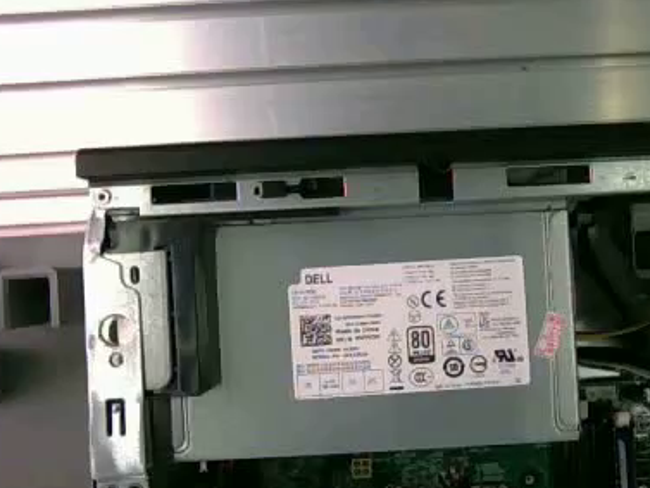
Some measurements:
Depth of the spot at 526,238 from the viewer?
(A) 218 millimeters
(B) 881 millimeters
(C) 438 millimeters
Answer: A
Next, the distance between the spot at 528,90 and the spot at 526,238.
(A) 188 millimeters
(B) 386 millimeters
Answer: A
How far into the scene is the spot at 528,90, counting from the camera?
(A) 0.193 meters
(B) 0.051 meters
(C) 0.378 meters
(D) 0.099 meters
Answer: C
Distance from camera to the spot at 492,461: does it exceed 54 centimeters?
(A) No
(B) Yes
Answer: A
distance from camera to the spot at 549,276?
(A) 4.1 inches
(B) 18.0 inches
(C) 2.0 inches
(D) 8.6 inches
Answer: D
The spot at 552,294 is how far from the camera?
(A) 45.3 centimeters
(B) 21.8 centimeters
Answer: B
